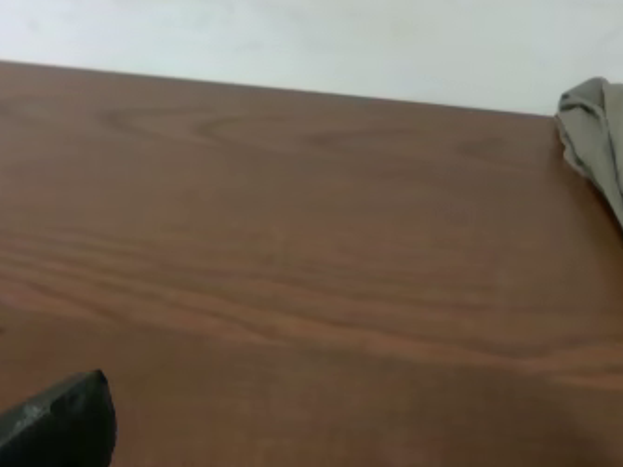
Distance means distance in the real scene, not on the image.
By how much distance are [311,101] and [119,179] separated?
0.680 feet

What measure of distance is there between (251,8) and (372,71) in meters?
0.132

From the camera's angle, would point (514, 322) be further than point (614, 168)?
No

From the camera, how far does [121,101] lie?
61.6 centimetres

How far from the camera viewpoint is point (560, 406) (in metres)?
0.298

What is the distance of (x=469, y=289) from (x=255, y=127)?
0.900ft

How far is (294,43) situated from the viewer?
603mm

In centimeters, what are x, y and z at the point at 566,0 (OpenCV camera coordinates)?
(23.0, -21.1, 50.8)

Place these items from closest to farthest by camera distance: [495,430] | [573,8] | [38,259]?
[495,430], [38,259], [573,8]

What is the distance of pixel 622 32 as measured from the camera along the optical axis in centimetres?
50.9

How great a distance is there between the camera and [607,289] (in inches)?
14.38

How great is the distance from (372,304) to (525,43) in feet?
1.070

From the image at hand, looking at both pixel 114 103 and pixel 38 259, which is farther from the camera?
pixel 114 103

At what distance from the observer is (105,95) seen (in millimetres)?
624

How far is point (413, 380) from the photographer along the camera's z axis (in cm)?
31.7

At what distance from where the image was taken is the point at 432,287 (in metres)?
0.375

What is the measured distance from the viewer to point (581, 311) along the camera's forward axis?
0.351 m

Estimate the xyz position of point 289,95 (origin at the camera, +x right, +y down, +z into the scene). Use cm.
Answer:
(-2.1, -14.1, 62.1)

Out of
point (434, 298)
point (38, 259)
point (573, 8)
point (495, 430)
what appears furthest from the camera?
point (573, 8)

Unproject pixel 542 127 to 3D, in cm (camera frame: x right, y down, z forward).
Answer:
(22.3, -10.2, 55.4)

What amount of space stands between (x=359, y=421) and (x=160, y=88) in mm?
454

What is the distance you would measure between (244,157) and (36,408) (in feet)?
1.445

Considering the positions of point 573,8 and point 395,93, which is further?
point 395,93
